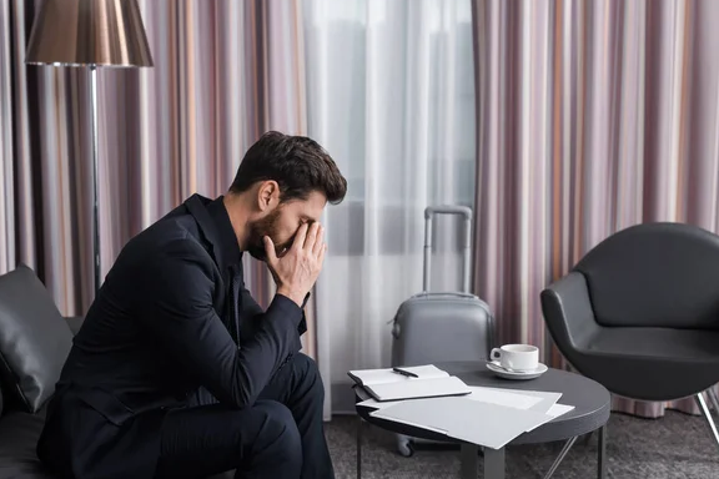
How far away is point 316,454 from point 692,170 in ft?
7.08

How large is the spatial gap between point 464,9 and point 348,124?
2.06 ft

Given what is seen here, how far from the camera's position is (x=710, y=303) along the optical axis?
307cm

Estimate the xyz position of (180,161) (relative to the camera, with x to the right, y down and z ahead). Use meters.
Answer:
(-0.66, -0.29, 3.23)

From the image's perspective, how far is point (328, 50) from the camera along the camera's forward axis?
132 inches

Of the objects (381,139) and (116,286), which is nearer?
(116,286)

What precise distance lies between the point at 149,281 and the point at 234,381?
25 centimetres

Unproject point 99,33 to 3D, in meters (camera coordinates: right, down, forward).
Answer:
(-0.81, -0.65, 2.72)

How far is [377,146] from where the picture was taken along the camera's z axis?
3364 millimetres

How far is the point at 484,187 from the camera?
333 cm

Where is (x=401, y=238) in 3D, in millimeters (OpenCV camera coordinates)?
(165, -2, 3440)

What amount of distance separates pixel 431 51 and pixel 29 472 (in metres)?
2.23

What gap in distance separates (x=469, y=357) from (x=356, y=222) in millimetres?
761

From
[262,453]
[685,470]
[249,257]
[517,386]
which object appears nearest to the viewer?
[262,453]

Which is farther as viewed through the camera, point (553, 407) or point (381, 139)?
point (381, 139)

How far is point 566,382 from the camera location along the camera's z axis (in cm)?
212

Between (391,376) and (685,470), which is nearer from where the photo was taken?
(391,376)

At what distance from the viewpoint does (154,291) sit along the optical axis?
5.52 ft

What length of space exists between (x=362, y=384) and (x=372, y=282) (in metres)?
1.37

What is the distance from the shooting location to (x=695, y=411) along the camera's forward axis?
11.2ft

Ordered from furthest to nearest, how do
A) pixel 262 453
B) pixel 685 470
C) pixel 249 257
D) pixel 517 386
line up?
pixel 249 257
pixel 685 470
pixel 517 386
pixel 262 453

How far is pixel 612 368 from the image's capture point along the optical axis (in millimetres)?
2734

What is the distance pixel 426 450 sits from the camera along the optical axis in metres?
3.02
